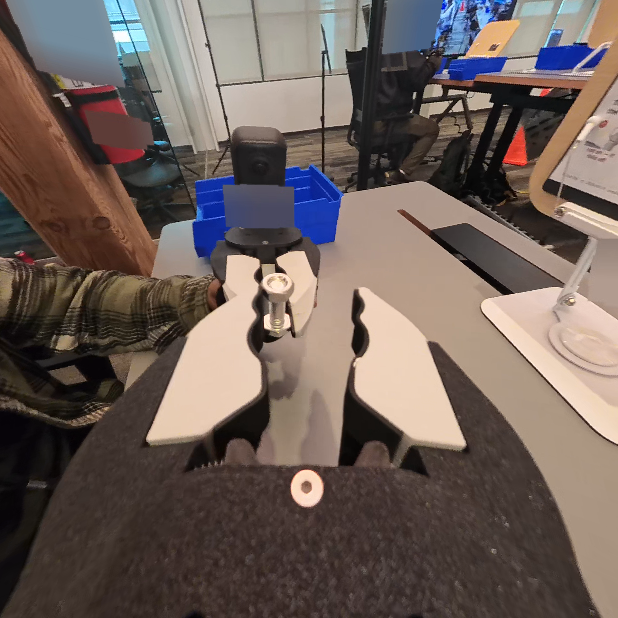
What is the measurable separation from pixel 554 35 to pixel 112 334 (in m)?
4.317

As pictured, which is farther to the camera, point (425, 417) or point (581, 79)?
point (581, 79)

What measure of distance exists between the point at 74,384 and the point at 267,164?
520mm

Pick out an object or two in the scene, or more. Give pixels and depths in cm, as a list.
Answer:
- board [602, 145]: 26.7 cm
- nut [276, 285]: 14.2 cm
- bolt [276, 309]: 15.2 cm
- wooden post [50, 167]: 54.7 cm
- black strip [485, 254]: 50.7 cm

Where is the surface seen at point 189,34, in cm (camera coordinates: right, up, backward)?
(-154.7, 354.9, -335.3)

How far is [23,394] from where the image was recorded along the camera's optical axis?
11.32 inches

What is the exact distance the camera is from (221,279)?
7.59 inches

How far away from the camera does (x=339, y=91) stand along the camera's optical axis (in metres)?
4.377

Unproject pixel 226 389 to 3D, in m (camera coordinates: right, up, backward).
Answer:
(-0.023, -0.023, -0.073)

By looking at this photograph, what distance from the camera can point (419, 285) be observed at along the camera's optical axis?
1.488ft

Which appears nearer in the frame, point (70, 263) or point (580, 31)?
point (70, 263)

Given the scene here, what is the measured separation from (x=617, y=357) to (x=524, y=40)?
7.185 metres

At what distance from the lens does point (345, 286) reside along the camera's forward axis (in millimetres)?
462

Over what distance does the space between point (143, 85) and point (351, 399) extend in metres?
2.749

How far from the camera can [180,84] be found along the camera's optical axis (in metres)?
3.636

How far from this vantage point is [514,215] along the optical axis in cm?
207.5

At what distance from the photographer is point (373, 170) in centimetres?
260.9
